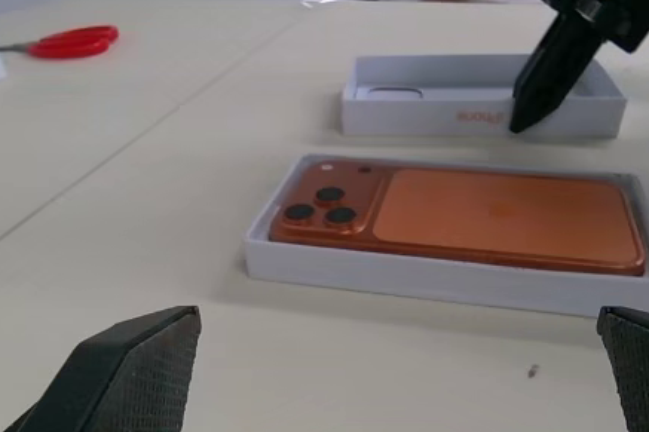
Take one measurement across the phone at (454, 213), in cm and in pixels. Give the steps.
Physical size ≈ 15.3 cm
Endpoints: (286, 197), (638, 231)
Apparent size = √((638 - 286)² + (231 - 197)²) = 354 px
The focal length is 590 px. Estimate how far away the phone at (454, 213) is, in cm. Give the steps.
Distance from the camera = focal length × physical size / apparent size = 590 × 15.3 / 354 = 25.5 cm
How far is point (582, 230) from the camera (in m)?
0.24
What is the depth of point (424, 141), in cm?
37.2
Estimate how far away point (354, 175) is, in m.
0.29
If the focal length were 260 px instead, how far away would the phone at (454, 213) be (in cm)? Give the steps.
Distance from the camera = focal length × physical size / apparent size = 260 × 15.3 / 354 = 11.2 cm
